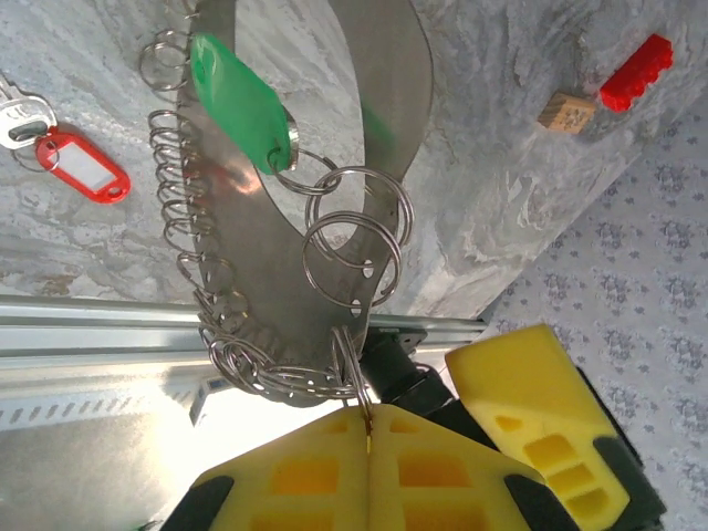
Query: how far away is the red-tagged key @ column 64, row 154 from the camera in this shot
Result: 0.198 m
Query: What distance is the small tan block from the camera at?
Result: 0.390 m
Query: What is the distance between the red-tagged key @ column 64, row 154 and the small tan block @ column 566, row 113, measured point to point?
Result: 0.387 m
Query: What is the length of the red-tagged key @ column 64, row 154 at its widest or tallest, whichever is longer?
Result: 0.046 m
